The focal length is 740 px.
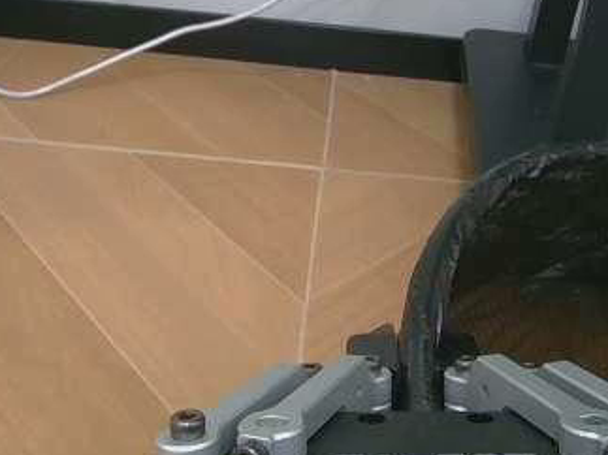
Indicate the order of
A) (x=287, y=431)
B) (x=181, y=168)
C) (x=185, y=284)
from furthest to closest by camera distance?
(x=181, y=168), (x=185, y=284), (x=287, y=431)

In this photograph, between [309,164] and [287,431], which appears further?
[309,164]

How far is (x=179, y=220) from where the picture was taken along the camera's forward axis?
69.5cm

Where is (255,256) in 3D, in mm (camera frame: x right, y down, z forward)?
(-42, 25, 662)

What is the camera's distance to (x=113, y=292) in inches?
24.32

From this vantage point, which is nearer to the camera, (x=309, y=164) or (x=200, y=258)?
(x=200, y=258)

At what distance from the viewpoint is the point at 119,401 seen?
532 mm

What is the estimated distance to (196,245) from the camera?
2.197 ft

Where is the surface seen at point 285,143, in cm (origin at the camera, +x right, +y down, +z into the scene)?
(-1.9, -9.2, 80.9)

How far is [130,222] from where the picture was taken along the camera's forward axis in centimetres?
68.9

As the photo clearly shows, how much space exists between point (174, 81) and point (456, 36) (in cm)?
35.6

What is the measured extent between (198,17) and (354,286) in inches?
18.41

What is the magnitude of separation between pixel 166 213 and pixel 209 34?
33.5 cm

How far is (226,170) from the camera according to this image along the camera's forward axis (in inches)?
30.05

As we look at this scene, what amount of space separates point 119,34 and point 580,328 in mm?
796

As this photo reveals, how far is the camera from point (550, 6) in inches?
29.72

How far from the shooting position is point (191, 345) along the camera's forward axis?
57.7 cm

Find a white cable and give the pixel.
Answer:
[238, 17]
